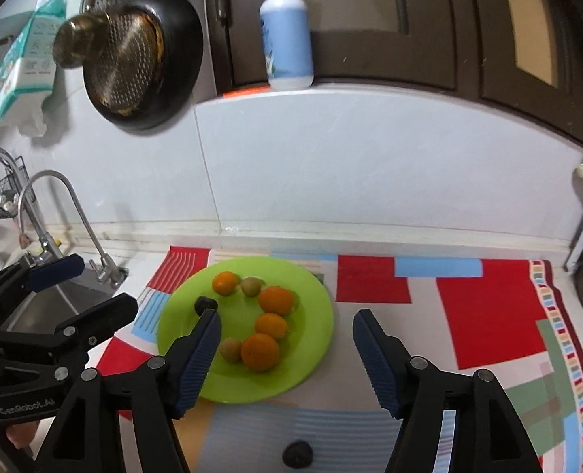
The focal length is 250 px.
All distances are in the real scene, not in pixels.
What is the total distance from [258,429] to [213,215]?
12.19 inches

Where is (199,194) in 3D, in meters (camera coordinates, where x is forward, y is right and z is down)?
(0.364, -0.142, -0.066)

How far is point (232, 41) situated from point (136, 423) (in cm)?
41.2

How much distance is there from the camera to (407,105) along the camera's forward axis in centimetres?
24.2

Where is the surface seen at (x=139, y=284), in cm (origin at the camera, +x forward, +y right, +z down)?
(36.3, -25.9, 7.9)

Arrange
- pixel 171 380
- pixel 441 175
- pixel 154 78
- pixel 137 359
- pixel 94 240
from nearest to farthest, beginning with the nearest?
pixel 171 380 < pixel 154 78 < pixel 137 359 < pixel 441 175 < pixel 94 240

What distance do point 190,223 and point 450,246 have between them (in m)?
0.42

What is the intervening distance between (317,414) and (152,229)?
40.8 cm

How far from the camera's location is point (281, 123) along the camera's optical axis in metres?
0.28

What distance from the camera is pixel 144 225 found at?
0.42 metres

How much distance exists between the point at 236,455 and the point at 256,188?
1.070 ft

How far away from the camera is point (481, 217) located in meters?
0.30

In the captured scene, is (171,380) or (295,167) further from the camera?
(295,167)

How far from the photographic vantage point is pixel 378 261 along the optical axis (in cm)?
34.6

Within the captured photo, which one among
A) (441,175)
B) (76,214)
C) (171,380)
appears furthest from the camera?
(76,214)

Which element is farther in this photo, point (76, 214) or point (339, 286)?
point (76, 214)

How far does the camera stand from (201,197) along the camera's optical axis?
14.42 inches

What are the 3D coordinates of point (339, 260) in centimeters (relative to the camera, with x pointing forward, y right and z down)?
(35.6, 7.0, 3.4)

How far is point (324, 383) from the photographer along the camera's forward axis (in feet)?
0.73

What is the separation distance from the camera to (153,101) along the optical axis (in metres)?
0.25

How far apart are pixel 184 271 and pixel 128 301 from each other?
26.9cm

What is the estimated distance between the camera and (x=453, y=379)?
6.2cm

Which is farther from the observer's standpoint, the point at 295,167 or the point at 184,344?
the point at 295,167
